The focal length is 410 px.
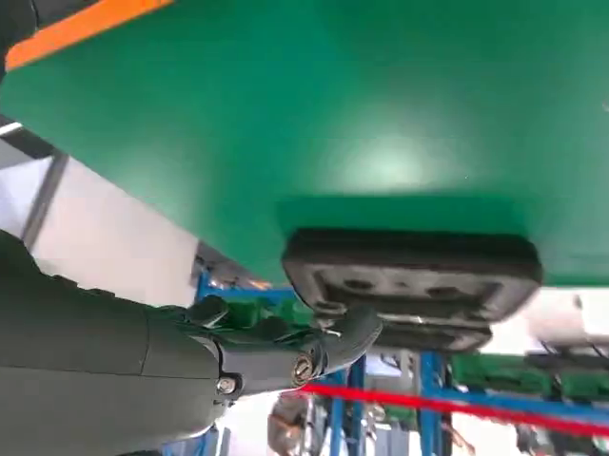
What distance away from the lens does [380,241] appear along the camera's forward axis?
466 mm

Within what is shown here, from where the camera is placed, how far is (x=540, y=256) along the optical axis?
0.455m

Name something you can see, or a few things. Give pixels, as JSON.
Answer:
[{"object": "bottle", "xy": [76, 28]}]

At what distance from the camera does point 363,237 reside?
0.471 m

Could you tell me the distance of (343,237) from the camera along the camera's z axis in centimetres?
47.6
